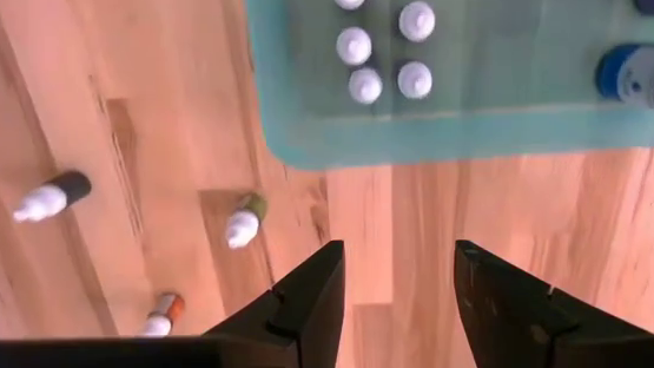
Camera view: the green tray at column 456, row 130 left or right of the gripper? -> Right.
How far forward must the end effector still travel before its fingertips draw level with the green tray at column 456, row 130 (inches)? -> 6 inches.
